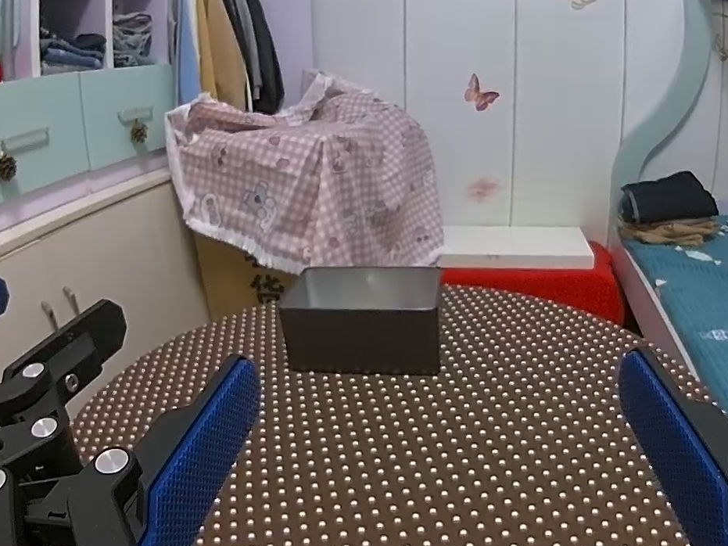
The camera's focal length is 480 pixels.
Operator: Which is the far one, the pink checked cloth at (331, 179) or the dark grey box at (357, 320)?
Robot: pink checked cloth
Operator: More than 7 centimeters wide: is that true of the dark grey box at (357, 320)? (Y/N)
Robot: Y
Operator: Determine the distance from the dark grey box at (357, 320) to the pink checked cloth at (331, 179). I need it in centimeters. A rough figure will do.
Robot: 71
